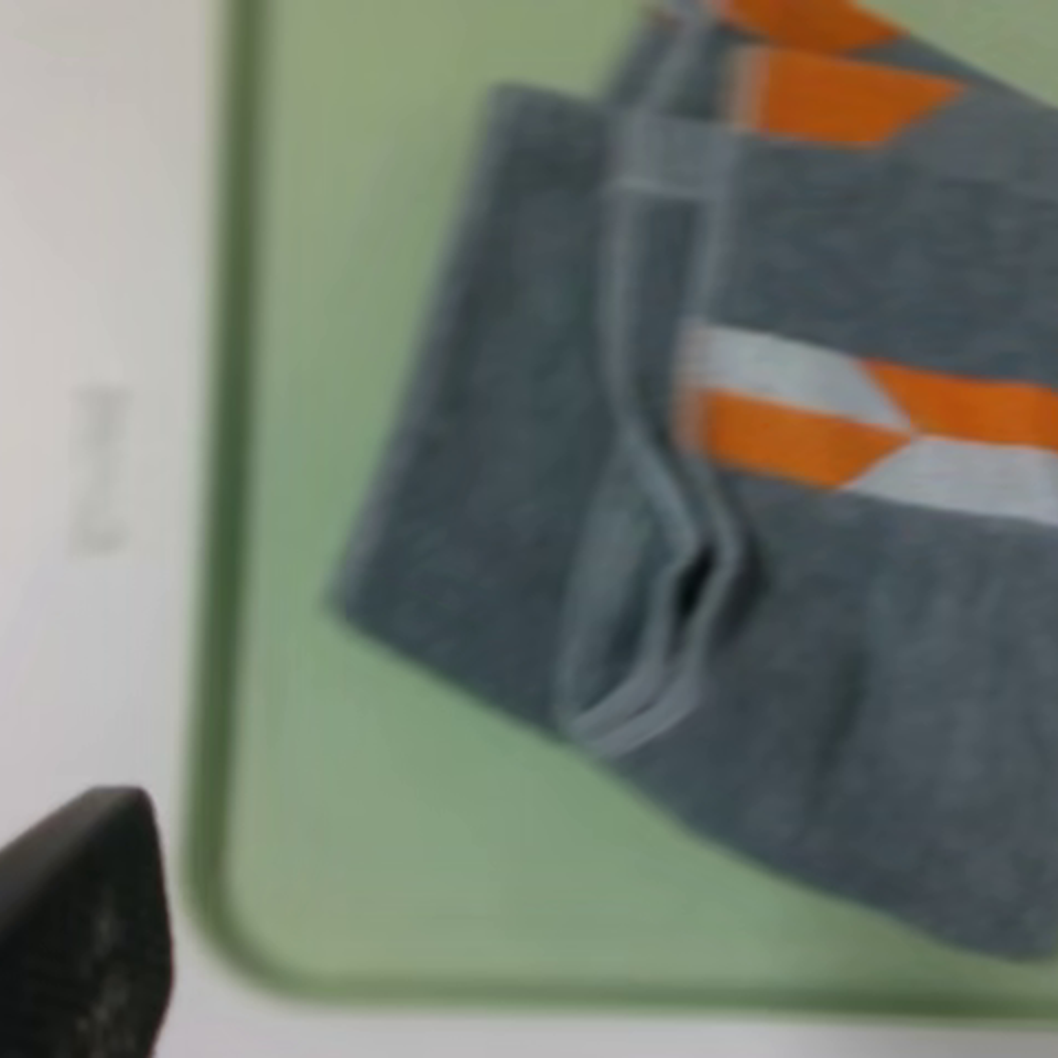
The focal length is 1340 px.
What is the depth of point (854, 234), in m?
0.306
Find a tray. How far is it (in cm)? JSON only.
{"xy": [371, 865], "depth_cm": 31.5}
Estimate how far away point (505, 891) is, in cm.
31.9
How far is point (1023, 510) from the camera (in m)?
0.302
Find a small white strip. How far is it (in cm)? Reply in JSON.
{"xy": [1037, 486], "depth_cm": 30.3}
